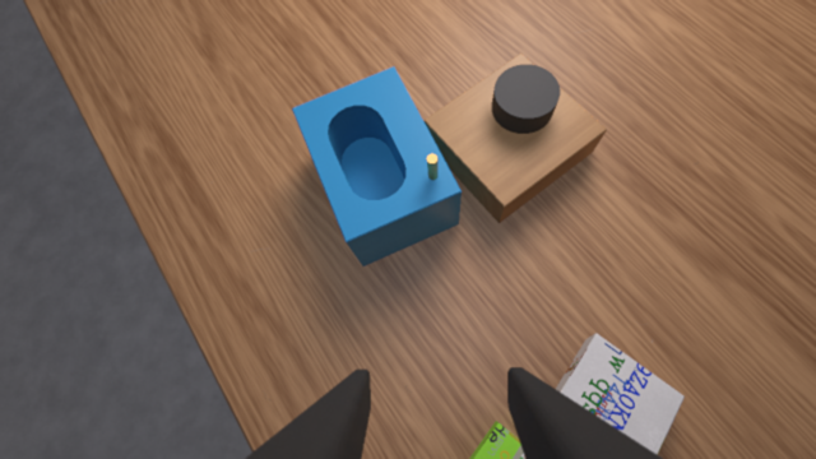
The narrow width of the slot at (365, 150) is 28 millimeters.
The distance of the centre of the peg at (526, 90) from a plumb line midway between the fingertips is 143 millimeters.
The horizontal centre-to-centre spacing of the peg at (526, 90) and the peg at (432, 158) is 66 millimeters.
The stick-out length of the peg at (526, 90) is 14 millimeters.
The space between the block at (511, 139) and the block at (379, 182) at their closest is 5 millimeters.
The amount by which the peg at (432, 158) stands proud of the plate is 16 millimeters.
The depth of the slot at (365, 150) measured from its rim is 30 millimeters.
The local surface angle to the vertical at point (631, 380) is 79°.
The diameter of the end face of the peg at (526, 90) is 32 millimeters.
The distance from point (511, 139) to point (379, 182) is 71 millimeters.
